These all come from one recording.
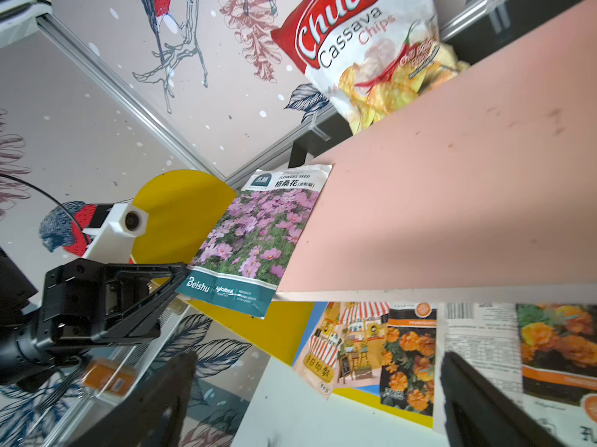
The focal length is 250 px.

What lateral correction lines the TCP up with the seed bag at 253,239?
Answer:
6.3 cm to the left
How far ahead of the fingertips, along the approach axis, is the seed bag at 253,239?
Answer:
roughly 15.6 cm
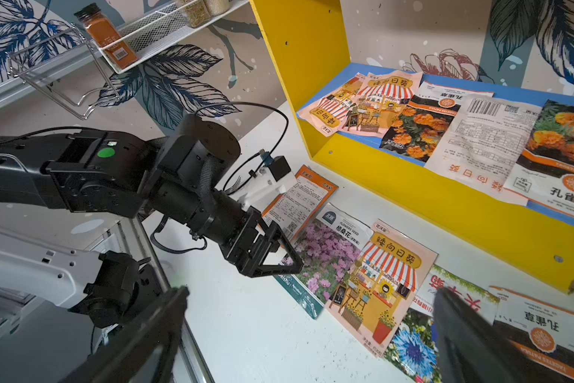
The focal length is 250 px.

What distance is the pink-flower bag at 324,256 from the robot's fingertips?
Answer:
roughly 38.3 cm
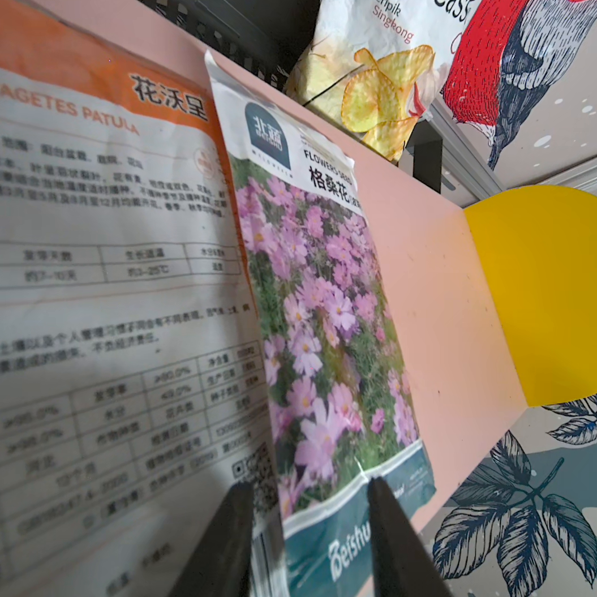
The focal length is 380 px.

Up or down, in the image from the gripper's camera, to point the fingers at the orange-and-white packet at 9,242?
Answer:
up
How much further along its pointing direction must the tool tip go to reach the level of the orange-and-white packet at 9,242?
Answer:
roughly 1.1 cm
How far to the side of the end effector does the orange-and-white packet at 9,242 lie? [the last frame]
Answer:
6.2 cm to the left
